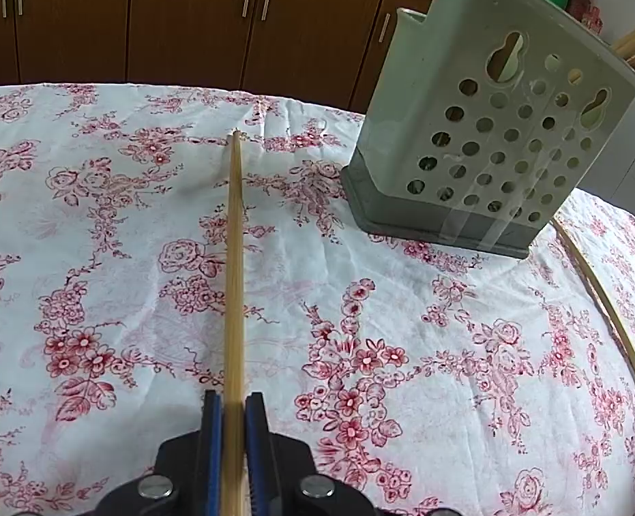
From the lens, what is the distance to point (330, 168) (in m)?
0.255

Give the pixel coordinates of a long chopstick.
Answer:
[634,365]

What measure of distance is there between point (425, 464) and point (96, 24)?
140.3 cm

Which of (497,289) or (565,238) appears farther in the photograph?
(565,238)

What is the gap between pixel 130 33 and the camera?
1.092 meters

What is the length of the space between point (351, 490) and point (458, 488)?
0.079 m

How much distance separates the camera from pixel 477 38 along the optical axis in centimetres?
14.7

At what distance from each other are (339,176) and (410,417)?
0.495ft

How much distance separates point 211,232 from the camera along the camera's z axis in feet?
0.604

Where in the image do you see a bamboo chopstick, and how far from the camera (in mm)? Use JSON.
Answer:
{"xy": [233, 270], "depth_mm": 166}

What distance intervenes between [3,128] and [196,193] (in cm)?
14.3

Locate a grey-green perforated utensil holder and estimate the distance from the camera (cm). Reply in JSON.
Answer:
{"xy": [491, 133], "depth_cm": 18.6}

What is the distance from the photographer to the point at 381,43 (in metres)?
1.283

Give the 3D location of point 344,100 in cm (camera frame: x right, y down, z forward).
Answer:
(11.5, -55.9, 142.5)

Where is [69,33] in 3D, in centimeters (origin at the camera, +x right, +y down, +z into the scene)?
(-73.1, -75.0, 102.5)

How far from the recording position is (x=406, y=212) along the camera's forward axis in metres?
0.218

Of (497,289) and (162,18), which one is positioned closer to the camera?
(497,289)

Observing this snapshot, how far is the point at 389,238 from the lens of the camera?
222 mm

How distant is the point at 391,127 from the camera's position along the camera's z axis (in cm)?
19.7

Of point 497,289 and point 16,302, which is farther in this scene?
point 497,289
